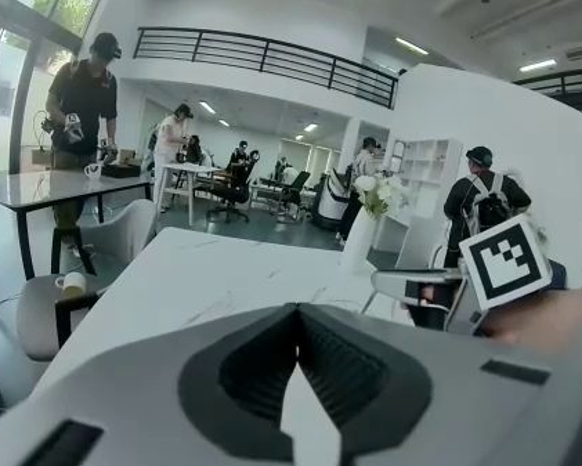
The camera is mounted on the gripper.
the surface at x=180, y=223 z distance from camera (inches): 102.0
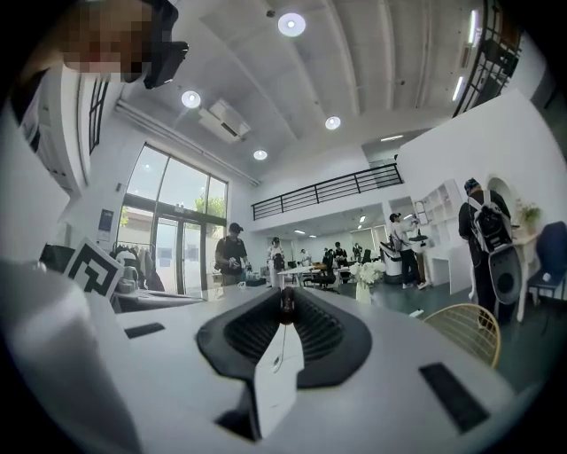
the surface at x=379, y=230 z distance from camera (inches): 264.9
